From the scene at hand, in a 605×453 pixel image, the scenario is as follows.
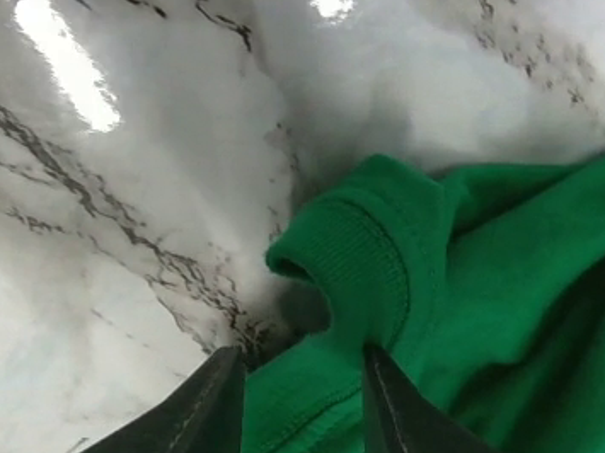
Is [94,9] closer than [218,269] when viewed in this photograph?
Yes

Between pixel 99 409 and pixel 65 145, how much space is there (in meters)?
0.097

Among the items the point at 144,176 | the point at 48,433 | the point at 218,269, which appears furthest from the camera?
the point at 48,433

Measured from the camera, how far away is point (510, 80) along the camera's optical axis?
145mm

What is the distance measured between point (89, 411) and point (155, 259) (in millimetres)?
68

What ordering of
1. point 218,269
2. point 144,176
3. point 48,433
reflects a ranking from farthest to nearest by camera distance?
point 48,433 → point 218,269 → point 144,176

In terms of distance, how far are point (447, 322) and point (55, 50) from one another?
100mm

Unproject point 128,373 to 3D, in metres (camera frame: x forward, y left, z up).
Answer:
(0.193, 0.050, -0.043)

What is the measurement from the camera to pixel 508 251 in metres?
0.150

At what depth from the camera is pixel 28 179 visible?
144mm

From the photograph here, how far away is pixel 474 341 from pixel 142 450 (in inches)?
3.82

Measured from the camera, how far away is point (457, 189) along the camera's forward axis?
0.153 m

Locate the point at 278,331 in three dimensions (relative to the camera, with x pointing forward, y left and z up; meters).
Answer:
(0.190, 0.007, -0.030)

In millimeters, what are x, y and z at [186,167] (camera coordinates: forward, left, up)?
(148, 25, 13)

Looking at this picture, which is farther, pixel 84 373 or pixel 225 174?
pixel 84 373

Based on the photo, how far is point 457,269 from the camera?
0.152 meters

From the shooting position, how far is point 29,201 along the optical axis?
0.148m

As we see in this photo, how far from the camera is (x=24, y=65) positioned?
12.7cm

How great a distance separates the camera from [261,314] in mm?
184

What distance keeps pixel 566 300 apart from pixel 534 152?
0.119ft

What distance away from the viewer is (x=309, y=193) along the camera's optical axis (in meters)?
0.158

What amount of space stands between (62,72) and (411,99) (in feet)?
0.230

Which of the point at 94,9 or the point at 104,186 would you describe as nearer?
the point at 94,9
